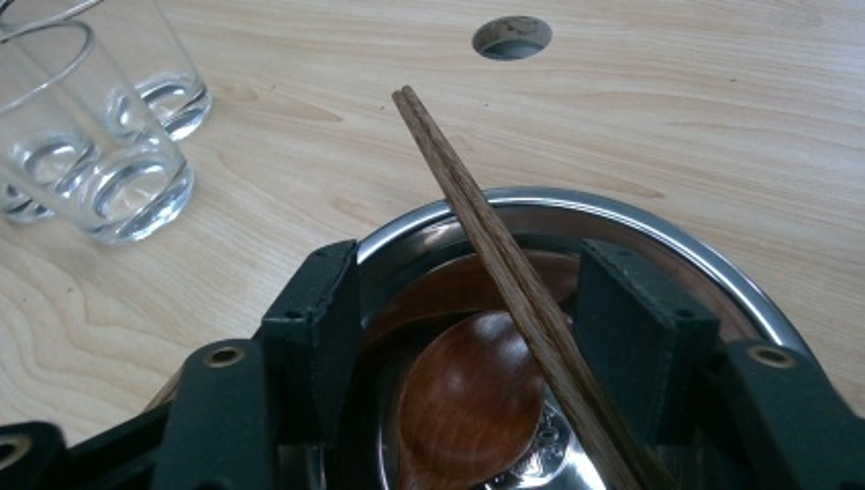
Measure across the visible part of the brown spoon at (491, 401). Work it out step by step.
Physical span ≈ 4.3 cm
Opposite edges: (400, 401), (541, 401)
Apparent span = 541 − 400 = 141 px
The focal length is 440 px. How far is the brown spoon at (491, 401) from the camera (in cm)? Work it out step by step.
Depth = focal length × physical span ÷ apparent span = 440 × 4.3 ÷ 141 = 13.4 cm
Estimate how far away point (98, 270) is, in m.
0.23
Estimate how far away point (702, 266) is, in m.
0.12
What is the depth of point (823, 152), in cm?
19.2
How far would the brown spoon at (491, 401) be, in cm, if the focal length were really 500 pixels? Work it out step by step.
Depth = focal length × physical span ÷ apparent span = 500 × 4.3 ÷ 141 = 15.2 cm
